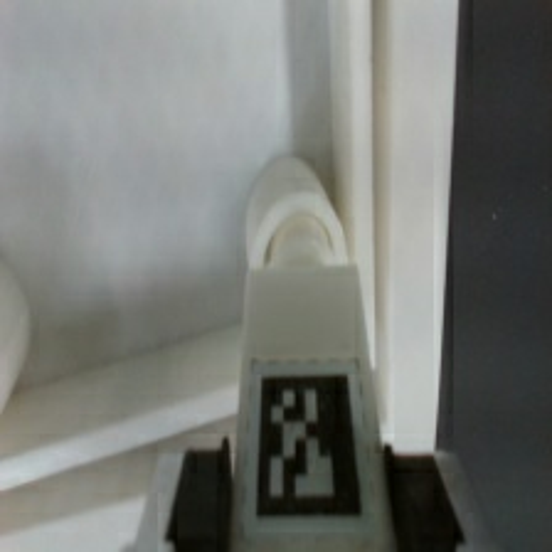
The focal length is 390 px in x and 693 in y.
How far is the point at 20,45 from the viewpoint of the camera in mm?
129

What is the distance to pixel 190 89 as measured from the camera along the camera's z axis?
0.458 ft

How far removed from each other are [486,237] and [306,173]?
3.38 inches

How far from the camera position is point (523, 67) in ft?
0.511

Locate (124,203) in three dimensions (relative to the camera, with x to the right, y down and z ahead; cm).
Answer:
(-5.8, -1.4, 14.5)

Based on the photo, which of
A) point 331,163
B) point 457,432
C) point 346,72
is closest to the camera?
point 346,72

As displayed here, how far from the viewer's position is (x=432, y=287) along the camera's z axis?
0.138 metres

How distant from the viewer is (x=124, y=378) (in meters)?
0.152

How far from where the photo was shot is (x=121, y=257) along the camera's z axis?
0.149m

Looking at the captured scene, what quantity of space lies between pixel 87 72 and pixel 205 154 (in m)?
0.042

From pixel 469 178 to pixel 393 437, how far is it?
2.71 inches

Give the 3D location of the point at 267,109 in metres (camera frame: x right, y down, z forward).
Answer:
(-0.005, -0.034, 0.145)

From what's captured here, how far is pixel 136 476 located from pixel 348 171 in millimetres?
99

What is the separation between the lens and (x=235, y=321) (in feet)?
0.529

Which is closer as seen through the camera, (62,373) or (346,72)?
(346,72)

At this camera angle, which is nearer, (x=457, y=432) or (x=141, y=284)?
(x=141, y=284)

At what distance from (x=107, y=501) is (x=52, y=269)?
5.2cm

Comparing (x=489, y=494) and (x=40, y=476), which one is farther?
(x=489, y=494)

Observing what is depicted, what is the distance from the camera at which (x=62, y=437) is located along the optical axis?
0.460 feet

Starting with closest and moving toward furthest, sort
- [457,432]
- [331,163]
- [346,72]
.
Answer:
[346,72], [331,163], [457,432]

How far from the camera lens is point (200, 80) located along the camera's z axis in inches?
5.48

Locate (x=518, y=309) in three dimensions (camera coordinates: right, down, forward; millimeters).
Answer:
(111, 10, 181)

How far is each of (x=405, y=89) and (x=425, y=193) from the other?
0.021 metres
